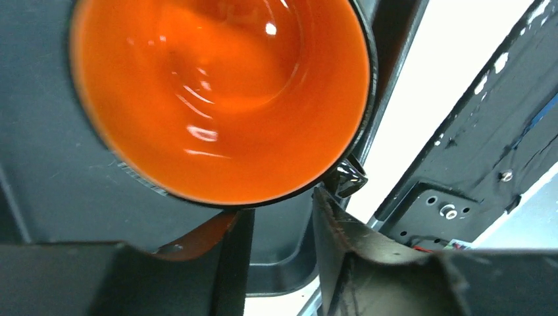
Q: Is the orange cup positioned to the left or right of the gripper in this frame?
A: left
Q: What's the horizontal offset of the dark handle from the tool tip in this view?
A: 2.9 cm to the right
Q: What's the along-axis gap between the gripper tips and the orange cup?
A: 4.2 cm
